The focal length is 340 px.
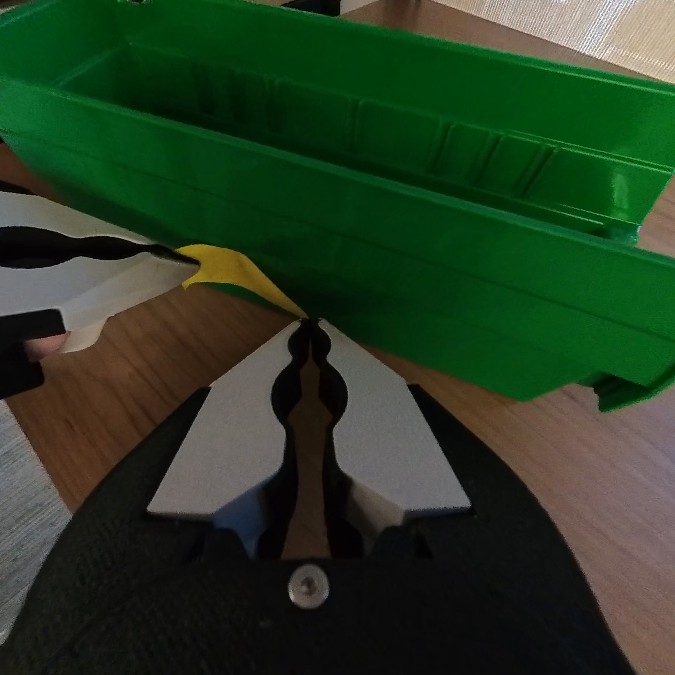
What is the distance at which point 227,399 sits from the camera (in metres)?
0.089

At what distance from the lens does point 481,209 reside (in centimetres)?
9.7

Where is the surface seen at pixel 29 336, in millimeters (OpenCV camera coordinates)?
(-108, 0, 111)

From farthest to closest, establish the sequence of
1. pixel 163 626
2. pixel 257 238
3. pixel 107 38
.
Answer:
pixel 107 38, pixel 257 238, pixel 163 626

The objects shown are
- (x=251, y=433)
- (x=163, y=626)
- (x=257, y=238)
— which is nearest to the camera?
(x=163, y=626)

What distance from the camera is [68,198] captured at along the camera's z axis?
16.8cm

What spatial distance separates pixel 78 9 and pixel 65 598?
0.249 m

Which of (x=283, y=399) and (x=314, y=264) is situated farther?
(x=314, y=264)

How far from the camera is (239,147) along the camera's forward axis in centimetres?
10.5

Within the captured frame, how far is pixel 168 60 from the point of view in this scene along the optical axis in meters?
0.193

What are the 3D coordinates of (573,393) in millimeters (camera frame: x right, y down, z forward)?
(122, 30, 184)

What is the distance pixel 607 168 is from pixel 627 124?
0.017 meters

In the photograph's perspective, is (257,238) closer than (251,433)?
No

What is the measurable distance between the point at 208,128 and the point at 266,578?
0.245m

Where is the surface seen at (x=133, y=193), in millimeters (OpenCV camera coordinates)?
(-90, -62, 144)

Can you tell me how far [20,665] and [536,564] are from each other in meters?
0.078

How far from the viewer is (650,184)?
0.161m

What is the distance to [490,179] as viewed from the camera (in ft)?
0.590

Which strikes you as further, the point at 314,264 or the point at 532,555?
the point at 314,264

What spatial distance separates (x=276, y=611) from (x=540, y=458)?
16.0 cm

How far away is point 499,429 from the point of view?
0.560ft

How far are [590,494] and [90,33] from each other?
0.333 meters

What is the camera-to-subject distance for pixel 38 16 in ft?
0.494
